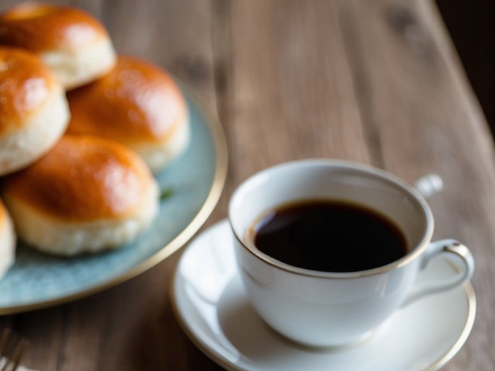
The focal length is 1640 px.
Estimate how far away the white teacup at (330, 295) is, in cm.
83.9
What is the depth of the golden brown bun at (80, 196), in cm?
88.7
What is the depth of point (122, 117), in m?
0.935
